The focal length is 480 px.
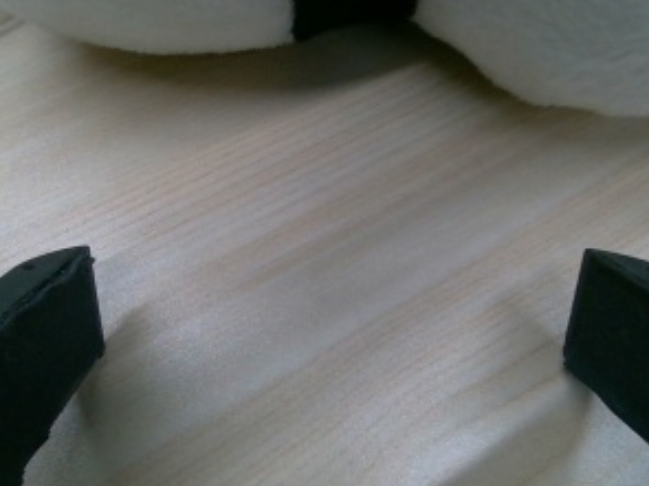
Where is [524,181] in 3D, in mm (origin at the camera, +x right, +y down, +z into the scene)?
(49, -15, 120)

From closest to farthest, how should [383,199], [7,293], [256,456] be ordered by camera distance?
[7,293], [256,456], [383,199]

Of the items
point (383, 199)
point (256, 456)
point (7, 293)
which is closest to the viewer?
point (7, 293)

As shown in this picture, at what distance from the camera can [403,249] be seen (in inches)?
4.32

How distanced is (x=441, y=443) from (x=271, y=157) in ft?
0.242

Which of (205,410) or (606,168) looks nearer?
(205,410)

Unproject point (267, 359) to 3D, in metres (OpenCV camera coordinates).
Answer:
(-0.012, 0.024, 0.097)

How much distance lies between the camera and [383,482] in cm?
8.9

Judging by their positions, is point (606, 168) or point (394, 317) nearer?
point (394, 317)

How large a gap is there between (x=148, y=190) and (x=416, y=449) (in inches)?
3.21

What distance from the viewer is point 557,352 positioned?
102 millimetres

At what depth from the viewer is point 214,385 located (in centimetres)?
9.3

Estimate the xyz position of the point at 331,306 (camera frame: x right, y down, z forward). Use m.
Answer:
(0.001, 0.014, 0.102)

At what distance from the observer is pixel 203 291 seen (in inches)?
4.00

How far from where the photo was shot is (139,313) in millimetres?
98

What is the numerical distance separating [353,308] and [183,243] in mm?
41

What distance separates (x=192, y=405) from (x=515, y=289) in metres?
0.073

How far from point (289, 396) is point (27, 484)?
50 mm

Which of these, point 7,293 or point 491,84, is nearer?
point 7,293

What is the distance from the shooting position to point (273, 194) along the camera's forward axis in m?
0.114

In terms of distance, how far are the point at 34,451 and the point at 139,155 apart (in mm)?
74

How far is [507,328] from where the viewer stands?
10.4cm

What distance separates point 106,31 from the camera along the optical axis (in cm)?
10.1
